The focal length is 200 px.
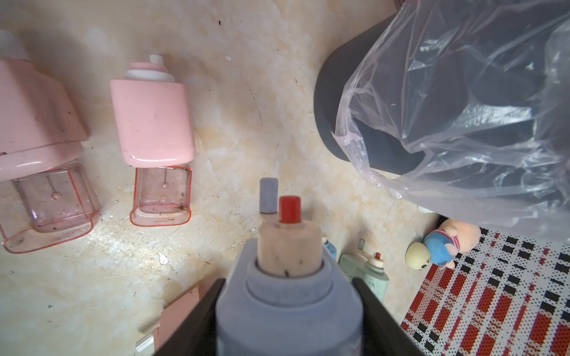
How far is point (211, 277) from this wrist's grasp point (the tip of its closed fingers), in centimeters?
24.0

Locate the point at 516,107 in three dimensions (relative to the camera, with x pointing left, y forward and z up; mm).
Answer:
(-135, 119, 38)

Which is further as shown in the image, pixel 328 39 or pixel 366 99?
pixel 328 39

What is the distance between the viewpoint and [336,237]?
0.407m

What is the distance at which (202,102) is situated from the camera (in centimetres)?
24.5

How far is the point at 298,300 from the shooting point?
6.4 cm

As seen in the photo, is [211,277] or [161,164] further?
[211,277]

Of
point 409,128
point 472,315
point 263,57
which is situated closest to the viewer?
point 409,128

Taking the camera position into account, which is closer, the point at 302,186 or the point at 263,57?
the point at 263,57

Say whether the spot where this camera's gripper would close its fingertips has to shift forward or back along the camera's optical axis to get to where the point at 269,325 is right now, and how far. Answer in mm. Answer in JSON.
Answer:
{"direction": "back", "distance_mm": 35}

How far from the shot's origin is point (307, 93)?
31.6 centimetres

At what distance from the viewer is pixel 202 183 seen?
261mm

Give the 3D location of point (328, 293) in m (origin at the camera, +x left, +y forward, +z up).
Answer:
(-0.014, 0.070, -0.038)

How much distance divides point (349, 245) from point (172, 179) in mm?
358

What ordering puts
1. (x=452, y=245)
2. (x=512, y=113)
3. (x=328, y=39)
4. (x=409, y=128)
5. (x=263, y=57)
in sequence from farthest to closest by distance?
(x=452, y=245) > (x=328, y=39) > (x=263, y=57) > (x=409, y=128) > (x=512, y=113)

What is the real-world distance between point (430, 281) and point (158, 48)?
0.937 meters

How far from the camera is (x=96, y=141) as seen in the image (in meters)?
0.204

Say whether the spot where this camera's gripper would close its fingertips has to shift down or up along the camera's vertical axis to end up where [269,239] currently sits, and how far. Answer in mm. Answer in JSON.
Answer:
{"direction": "up", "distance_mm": 29}

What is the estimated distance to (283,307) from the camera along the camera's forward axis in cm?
6.3

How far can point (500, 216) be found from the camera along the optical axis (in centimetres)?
15.4

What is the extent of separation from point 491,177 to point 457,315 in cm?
72.0

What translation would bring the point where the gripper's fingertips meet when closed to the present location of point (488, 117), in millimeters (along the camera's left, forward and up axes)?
(-127, 32, 86)

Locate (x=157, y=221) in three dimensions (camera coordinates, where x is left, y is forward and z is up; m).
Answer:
(0.157, 0.242, -0.052)

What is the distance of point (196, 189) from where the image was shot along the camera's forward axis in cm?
25.9

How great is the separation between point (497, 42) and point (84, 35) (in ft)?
1.060

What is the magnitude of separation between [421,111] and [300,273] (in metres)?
0.148

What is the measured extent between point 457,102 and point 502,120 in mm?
26
